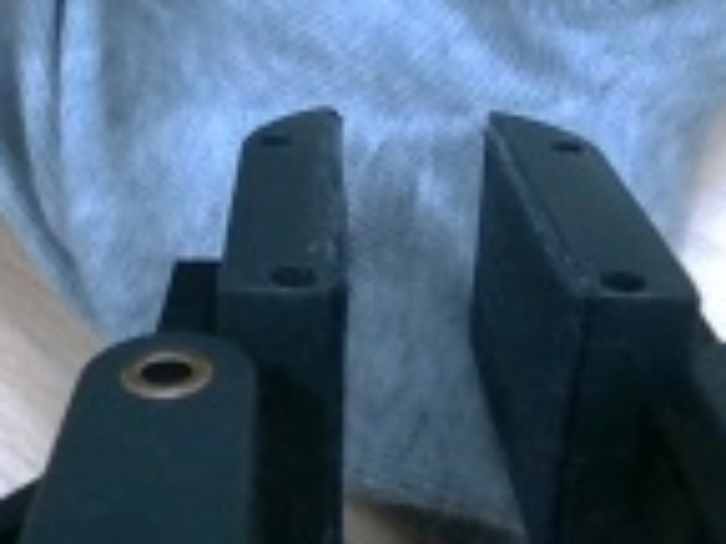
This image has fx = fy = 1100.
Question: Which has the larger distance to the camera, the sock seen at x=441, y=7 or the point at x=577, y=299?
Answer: sock seen at x=441, y=7

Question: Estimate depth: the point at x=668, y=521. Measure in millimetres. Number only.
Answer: 71

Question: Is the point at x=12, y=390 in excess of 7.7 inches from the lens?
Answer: No

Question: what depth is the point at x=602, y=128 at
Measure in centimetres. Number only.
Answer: 9.8

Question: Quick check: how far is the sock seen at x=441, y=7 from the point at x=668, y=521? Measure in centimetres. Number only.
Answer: 5.1

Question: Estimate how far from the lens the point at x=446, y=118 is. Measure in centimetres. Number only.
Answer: 10.0

